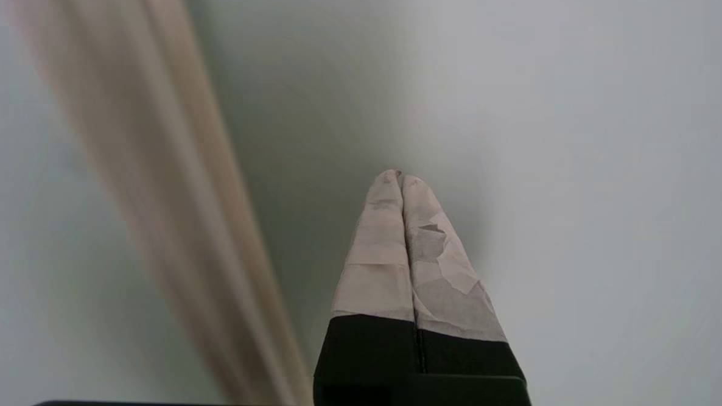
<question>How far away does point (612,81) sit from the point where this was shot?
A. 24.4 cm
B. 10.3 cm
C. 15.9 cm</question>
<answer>C</answer>
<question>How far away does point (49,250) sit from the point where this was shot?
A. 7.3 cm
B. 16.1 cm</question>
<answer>B</answer>
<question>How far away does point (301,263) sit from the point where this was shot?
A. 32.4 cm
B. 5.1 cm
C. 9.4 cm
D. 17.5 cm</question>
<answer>D</answer>
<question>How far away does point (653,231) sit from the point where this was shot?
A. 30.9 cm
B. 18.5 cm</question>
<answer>B</answer>
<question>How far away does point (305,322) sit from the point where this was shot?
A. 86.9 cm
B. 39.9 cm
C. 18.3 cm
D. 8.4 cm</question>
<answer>C</answer>
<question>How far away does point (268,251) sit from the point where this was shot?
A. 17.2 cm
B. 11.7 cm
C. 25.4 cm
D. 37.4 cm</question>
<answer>A</answer>
